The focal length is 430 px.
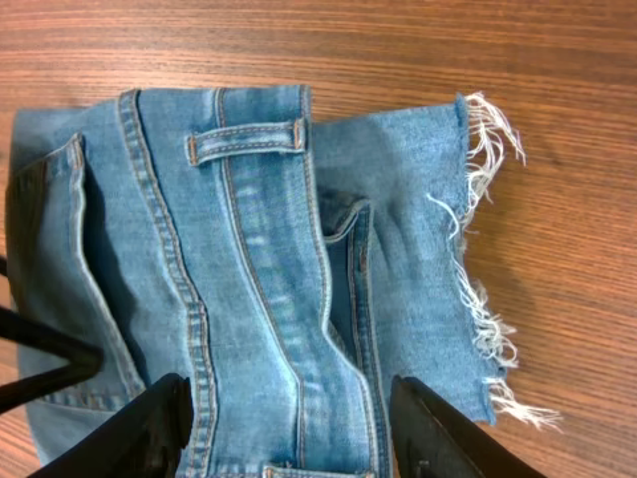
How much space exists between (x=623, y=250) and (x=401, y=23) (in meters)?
0.15

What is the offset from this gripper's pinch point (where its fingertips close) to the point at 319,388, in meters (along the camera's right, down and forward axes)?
(0.006, 0.036, 0.110)

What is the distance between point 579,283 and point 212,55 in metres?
0.23

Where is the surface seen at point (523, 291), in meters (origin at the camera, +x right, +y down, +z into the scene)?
(0.099, 0.025, 0.215)

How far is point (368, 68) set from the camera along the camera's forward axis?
22.7 centimetres

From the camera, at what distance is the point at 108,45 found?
0.27 meters

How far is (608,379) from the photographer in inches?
8.17

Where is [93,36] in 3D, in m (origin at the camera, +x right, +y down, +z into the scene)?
(-0.146, -0.132, 0.268)

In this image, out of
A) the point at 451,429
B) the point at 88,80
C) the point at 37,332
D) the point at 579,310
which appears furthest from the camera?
the point at 88,80

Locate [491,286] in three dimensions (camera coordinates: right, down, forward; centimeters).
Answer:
(8.5, 2.3, 21.8)

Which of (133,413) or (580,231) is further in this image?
(580,231)

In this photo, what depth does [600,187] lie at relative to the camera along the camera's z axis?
205 millimetres

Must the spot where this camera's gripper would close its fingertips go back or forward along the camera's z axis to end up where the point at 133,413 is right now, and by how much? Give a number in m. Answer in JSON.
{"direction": "back", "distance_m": 0.025}

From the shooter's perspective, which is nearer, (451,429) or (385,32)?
(451,429)

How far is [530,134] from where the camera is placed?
0.691 ft

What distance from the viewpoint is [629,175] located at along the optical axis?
0.20 metres

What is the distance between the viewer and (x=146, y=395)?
77mm

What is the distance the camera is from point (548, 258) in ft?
0.69

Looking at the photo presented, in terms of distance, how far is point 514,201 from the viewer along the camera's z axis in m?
0.21

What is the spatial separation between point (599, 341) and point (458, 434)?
17.9 cm

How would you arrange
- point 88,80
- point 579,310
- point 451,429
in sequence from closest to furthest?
point 451,429, point 579,310, point 88,80

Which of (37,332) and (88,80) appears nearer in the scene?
(37,332)

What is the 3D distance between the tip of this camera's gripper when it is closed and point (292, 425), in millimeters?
129

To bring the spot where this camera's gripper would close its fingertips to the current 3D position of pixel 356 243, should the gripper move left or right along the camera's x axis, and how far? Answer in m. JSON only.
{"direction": "right", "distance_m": 0.024}

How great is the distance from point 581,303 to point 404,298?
0.267 feet

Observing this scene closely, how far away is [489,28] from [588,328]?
150mm
